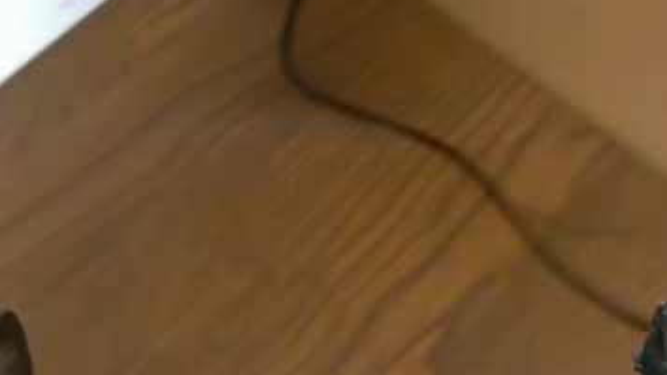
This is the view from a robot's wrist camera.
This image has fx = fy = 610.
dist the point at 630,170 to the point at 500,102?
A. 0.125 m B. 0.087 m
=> B
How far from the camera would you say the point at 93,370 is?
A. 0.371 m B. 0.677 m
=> A
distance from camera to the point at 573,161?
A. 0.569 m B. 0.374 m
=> B
